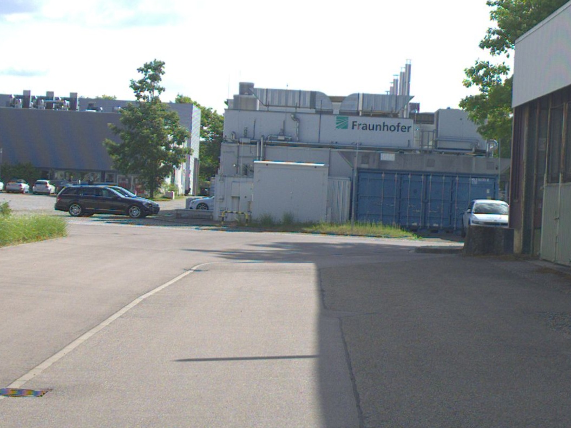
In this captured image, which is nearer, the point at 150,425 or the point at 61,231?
the point at 150,425

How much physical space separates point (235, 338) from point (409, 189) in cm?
5848

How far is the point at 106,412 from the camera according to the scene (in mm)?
13072

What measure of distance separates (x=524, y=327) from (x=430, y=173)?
55.8m

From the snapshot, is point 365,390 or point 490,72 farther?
point 490,72

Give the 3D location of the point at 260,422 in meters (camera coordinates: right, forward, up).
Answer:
(-0.17, 12.31, -1.37)

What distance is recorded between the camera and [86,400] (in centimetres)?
1394

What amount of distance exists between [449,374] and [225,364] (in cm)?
210

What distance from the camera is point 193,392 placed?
1439cm

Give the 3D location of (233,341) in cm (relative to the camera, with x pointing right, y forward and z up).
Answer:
(-54, 1922, -131)

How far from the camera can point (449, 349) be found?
61.2ft

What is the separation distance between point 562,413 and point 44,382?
4.37 m

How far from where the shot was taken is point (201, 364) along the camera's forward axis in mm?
16752

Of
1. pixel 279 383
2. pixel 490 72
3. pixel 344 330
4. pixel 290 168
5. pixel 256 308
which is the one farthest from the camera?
pixel 290 168

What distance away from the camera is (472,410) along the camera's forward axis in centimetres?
1322

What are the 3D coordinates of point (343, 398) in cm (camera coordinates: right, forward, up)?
(44, 1392, -138)

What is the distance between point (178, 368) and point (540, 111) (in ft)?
111

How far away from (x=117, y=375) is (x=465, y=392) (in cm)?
306

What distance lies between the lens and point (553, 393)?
1457 cm

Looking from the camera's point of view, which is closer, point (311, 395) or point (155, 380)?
point (311, 395)

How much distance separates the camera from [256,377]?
51.4 ft

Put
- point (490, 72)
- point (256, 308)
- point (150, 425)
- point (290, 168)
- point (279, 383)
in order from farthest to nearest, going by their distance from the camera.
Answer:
point (290, 168) > point (490, 72) > point (256, 308) > point (279, 383) > point (150, 425)

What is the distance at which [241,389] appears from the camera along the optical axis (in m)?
14.7
